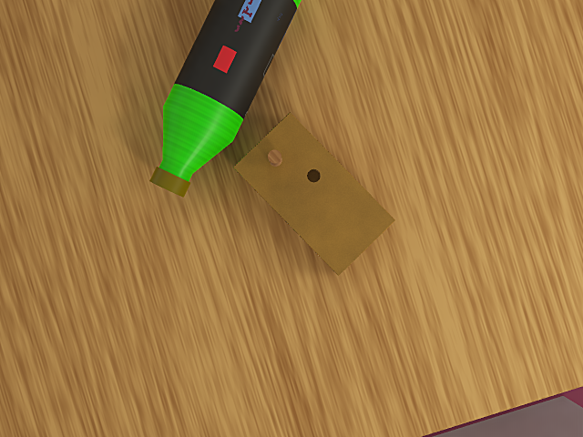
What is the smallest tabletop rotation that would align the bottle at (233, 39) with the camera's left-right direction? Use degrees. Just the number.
64

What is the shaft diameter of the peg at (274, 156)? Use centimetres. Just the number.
1.0

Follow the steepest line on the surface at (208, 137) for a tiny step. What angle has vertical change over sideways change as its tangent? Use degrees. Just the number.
43

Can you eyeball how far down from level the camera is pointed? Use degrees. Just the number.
89

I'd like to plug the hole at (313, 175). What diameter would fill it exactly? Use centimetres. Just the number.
1.1

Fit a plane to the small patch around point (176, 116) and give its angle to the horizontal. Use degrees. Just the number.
35

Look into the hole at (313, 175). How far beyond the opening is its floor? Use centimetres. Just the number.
0.8

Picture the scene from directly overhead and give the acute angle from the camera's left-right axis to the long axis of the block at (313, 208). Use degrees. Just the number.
46

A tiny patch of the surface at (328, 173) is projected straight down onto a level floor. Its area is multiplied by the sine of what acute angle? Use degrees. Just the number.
90

